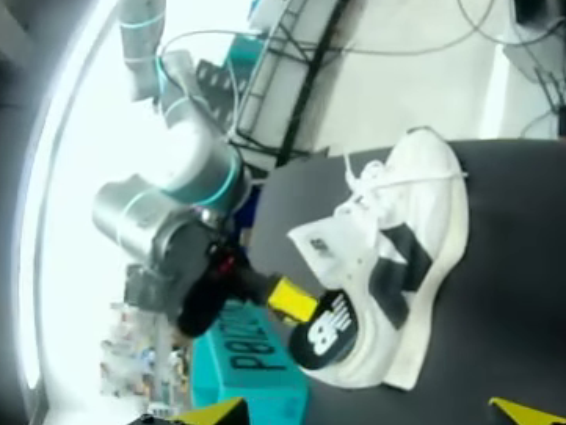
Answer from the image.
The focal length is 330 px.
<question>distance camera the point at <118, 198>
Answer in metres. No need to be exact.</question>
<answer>About 0.42 m from the camera.</answer>
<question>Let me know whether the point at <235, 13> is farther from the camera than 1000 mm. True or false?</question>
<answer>True</answer>
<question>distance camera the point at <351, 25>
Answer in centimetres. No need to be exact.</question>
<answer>About 300 cm from the camera.</answer>
